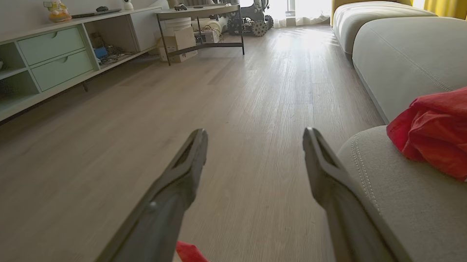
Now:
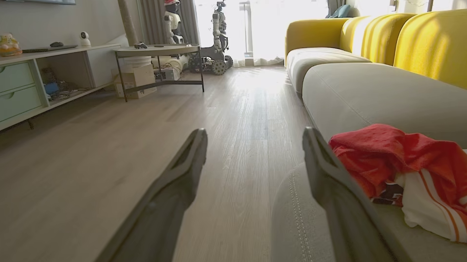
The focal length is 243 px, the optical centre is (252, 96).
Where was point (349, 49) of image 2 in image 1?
[408, 2]
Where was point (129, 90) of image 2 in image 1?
[171, 54]
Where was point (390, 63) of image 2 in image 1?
[462, 16]
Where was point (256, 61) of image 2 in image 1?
[298, 20]
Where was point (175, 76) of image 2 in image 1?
[215, 39]
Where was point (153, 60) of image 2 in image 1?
[193, 22]
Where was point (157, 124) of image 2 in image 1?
[200, 87]
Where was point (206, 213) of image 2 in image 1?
[250, 176]
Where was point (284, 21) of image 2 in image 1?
out of view
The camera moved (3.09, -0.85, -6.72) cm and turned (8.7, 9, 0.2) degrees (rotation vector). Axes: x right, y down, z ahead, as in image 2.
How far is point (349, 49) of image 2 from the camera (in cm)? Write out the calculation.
In image 1: (408, 2)
Lens distortion: small
Without the rotation = (408, 2) rotated by (-8.7, -9, -0.2) degrees = (353, 48)
Shift in x = 353 − 349 = 4 px, too small to triangulate
Estimated depth ≈ 245.4 cm
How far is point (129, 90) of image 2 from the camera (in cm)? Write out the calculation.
In image 1: (171, 54)
Lens distortion: small
Without the rotation = (171, 54) rotated by (-8.7, -9, -0.2) degrees = (127, 90)
Shift in x = 127 − 129 = -2 px, too small to triangulate
Estimated depth ≈ 224.6 cm
